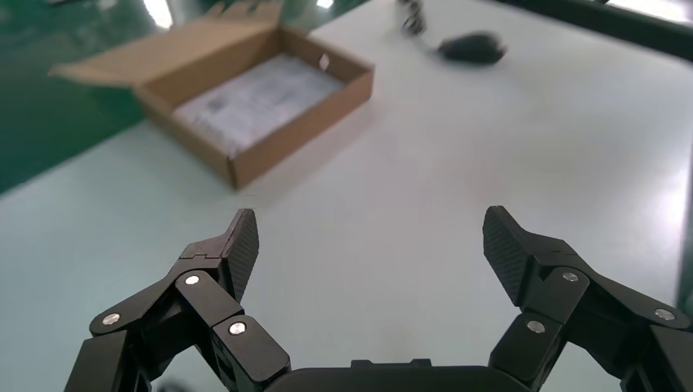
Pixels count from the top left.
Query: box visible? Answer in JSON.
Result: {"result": true}
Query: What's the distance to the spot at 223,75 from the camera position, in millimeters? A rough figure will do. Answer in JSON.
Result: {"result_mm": 549}
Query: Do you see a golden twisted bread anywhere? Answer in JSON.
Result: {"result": false}
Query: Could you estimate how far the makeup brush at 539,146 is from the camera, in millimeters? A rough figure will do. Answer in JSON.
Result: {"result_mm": null}
